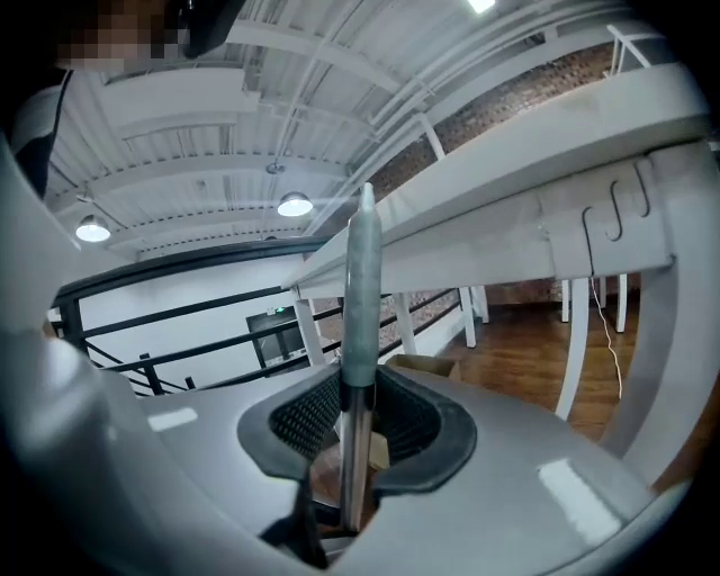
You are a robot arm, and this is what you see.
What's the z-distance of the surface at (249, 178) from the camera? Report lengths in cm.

That's 253.4 cm.

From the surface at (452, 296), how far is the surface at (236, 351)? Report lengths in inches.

Straight line: 230.7 in.

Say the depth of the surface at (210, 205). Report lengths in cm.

Maybe 280.4 cm.

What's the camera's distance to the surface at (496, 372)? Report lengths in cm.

Roughly 75.2 cm.

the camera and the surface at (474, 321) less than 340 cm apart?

Yes.

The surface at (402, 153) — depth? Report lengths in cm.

203.3 cm, roughly.

